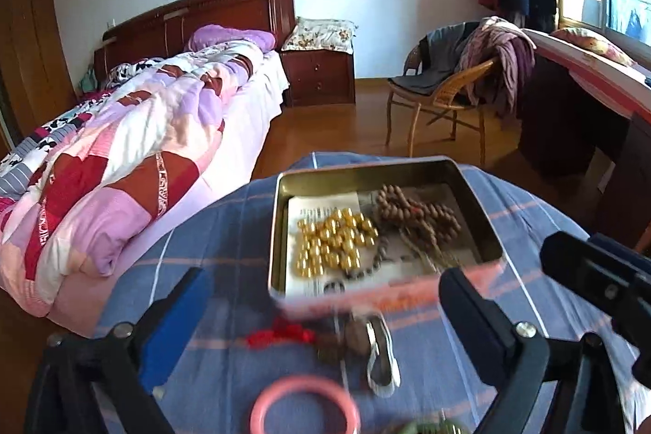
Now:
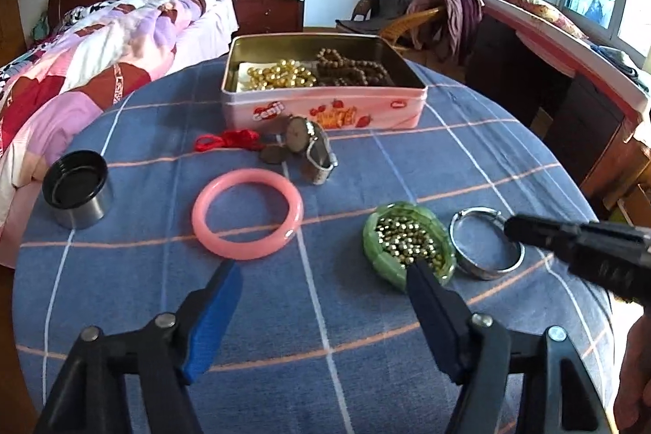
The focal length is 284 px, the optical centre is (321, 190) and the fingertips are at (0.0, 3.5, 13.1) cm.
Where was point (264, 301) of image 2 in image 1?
out of view
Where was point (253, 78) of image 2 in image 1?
[305, 236]
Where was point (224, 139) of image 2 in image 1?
[276, 332]
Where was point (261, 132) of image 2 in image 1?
[316, 322]
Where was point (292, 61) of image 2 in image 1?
[349, 208]
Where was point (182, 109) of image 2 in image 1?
[228, 270]
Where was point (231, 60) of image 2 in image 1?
[280, 195]
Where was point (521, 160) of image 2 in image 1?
[592, 310]
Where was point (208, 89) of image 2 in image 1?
[254, 239]
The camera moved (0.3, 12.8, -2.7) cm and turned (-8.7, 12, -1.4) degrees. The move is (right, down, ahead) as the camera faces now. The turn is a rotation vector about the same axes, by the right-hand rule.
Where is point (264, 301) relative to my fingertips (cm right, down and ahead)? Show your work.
In image 1: out of view, so can't triangulate
Depth by eye ≈ 15.1 cm
Right of the camera ≈ -3.3 cm
Down from the camera ≈ 6.4 cm
From the fingertips = (right, down, depth) − fingertips = (-3.3, 6.4, 15.1) − (0.0, 3.5, 13.1) = (-3.3, 2.9, 2.0) cm
Would the fingertips close on that exact spot? no
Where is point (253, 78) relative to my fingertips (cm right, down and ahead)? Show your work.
In image 1: (305, 236)
Lens distortion: too large to triangulate
Depth by eye ≈ 30.5 cm
Right of the camera ≈ -8.0 cm
Down from the camera ≈ -13.0 cm
From the fingertips = (right, down, depth) − fingertips = (-8.0, -13.0, 30.5) − (0.0, 3.5, 13.1) = (-8.0, -16.5, 17.4) cm
Would the fingertips close on that exact spot? no
